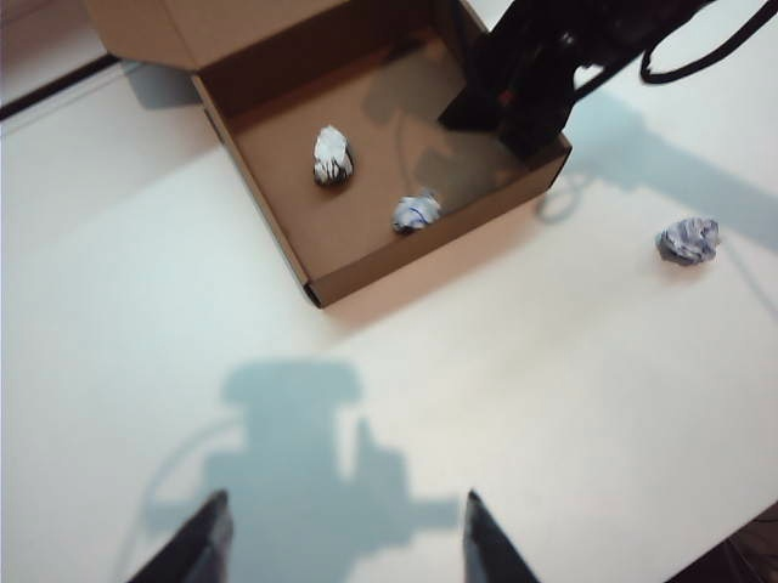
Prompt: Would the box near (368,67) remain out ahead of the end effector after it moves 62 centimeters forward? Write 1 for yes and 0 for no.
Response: 0

